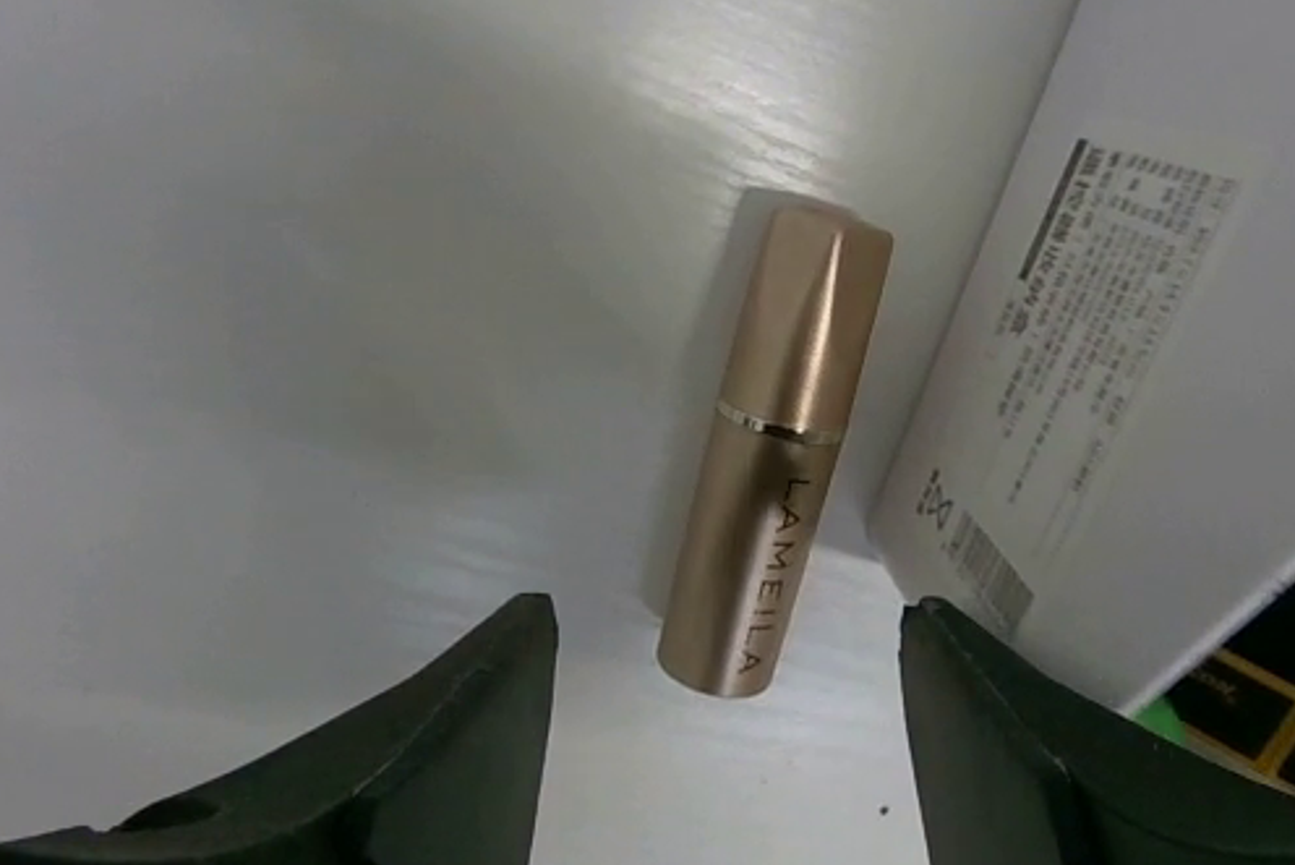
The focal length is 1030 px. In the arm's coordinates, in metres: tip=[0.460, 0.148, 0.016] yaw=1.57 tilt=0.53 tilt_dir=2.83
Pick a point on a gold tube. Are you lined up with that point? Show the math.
Gold tube: at (774, 448)
Spot straight below the gripper: (703, 550)
Error right in the picture: about 0.011 m
Error up in the picture: about 0.018 m
Picture right, in the arm's axes = (cos(yaw), sin(yaw)) = (cos(1.57), sin(1.57)) = (0.001, 1.000)
Picture up, in the arm's axes = (-sin(yaw), cos(yaw)) = (-1.000, 0.001)
Move = error right * picture right + error up * picture up = 0.011 * (0.001, 1.000) + 0.018 * (-1.000, 0.001) = (-0.018, 0.011) m
Goal = tip + move = (0.460, 0.148) + (-0.018, 0.011) = (0.442, 0.159) m
Distance to move = sqrt((-0.018)^2 + 0.011^2) = 0.021 m
Lined up (within 0.02 m)? 0.021 >= 0.02, so no
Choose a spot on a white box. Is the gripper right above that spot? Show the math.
White box: at (1197, 215)
Spot straight below the gripper: (703, 550)
Error right in the picture: about 0.052 m
Error up in the picture: about 0.058 m
Picture right, in the arm's axes = (cos(yaw), sin(yaw)) = (cos(1.57), sin(1.57)) = (0.001, 1.000)
Picture up, in the arm's axes = (-sin(yaw), cos(yaw)) = (-1.000, 0.001)
Move = error right * picture right + error up * picture up = 0.052 * (0.001, 1.000) + 0.058 * (-1.000, 0.001) = (-0.058, 0.052) m
Goal = tip + move = (0.460, 0.148) + (-0.058, 0.052) = (0.402, 0.200) m
Distance to move = sqrt((-0.058)^2 + 0.052^2) = 0.078 m
Lined up (within 0.02 m)? 0.078 >= 0.02, so no
